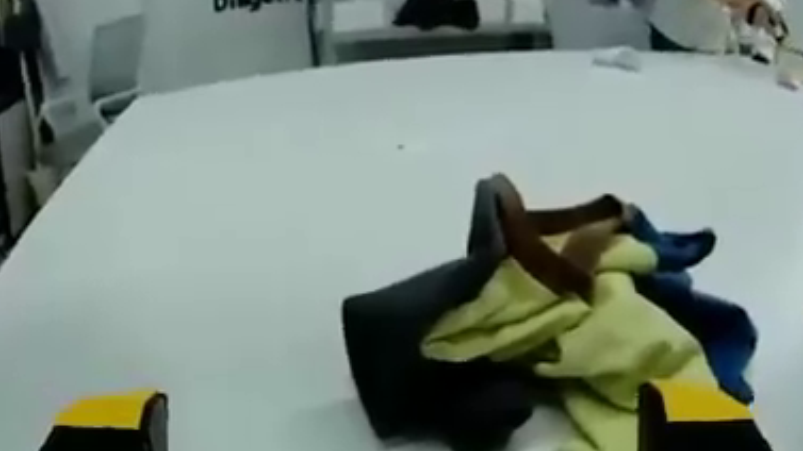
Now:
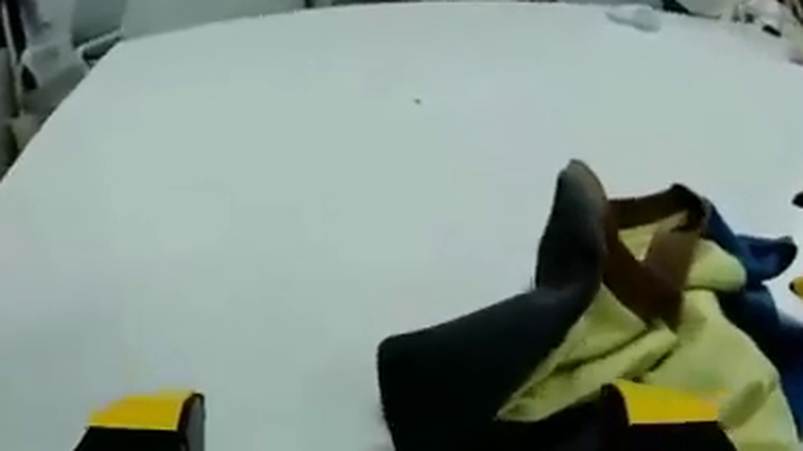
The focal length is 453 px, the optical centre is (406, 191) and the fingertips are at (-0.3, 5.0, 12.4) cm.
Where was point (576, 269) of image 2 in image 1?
[480, 244]
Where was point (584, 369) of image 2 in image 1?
[505, 329]
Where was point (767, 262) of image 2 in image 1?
[687, 250]
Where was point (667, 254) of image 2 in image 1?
[584, 245]
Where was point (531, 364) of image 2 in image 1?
[443, 311]
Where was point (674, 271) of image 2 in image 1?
[588, 257]
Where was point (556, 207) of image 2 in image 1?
[475, 205]
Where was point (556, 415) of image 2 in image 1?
[476, 360]
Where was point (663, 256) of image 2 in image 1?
[580, 247]
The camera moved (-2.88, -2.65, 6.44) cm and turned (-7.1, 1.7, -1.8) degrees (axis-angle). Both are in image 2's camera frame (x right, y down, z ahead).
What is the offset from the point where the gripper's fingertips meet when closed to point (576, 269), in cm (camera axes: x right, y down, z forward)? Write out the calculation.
Match in image 1: (480, 244)
Lens distortion: small
Corrected for the turn = (480, 244) rotated by (7.1, -1.7, 1.8) degrees = (465, 190)
Shift in x = 465 - 576 = -111 px
Pixels from centre = 465 - 406 = 59 px
Depth = (focal length * move right - pixels from centre * move ahead) / shift = (453 * (-2.88) - 59 * 6.44) / (-111) = (-1304.64 - 379.96) / (-111) = -1684.6 / (-111) = 15.2 cm
Right of the camera: about 6.0 cm
Down from the camera: about 2.7 cm
Offset = (right, down, depth) - fingertips = (6.0, 2.7, 15.2) - (-0.3, 5.0, 12.4) = (6.3, -2.3, 2.8) cm
If I closed now, would that point be between the fingertips? no
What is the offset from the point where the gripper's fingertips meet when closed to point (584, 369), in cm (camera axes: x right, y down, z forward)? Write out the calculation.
Match in image 1: (505, 329)
Lens distortion: too large to triangulate
Depth: about 15.8 cm
Right of the camera: about 7.0 cm
Down from the camera: about 7.0 cm
Offset = (right, down, depth) - fingertips = (7.0, 7.0, 15.8) - (-0.3, 5.0, 12.4) = (7.3, 2.0, 3.4) cm
If I closed now, would that point be between the fingertips? no
